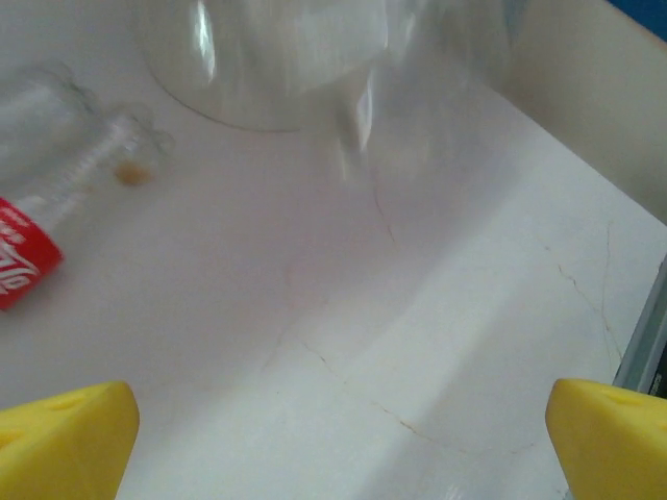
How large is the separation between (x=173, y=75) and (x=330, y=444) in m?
0.329

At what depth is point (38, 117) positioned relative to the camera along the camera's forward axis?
287mm

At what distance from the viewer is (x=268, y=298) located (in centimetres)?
31.3

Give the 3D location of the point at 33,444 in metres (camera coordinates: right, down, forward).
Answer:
(-0.048, 0.031, 0.065)

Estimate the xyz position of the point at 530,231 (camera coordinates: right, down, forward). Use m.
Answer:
(0.208, -0.019, 0.430)

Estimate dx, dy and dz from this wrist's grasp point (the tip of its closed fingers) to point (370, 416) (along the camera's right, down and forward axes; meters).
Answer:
(0.024, 0.083, 0.195)

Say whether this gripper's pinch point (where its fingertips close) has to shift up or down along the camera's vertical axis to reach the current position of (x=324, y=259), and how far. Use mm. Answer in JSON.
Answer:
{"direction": "up", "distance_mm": 26}

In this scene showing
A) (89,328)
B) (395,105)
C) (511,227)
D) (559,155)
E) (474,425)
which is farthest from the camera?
(559,155)

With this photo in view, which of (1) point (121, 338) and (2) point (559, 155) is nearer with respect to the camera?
(1) point (121, 338)

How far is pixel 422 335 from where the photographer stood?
333 millimetres

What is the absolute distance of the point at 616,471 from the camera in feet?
0.238

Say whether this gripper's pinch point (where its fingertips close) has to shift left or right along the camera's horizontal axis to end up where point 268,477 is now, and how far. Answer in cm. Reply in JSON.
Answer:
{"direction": "left", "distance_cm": 4.2}

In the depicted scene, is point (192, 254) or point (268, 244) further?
point (268, 244)

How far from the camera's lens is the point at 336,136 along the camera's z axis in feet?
1.384

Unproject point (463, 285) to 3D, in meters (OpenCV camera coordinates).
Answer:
(0.117, 0.033, 0.369)

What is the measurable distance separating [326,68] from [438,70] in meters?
0.250

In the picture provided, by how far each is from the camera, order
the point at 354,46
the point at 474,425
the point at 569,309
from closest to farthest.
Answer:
the point at 474,425 < the point at 354,46 < the point at 569,309

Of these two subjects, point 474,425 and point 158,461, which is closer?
point 158,461

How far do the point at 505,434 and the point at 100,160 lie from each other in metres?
0.361

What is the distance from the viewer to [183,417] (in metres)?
0.257

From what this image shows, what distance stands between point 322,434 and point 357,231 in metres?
0.171

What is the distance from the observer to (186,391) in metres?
0.265

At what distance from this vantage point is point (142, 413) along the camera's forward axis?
0.251 m

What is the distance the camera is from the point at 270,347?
0.965ft

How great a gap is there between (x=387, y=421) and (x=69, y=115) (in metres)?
0.324

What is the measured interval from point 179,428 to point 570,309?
355 millimetres

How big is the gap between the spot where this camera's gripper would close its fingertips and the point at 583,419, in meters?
0.050
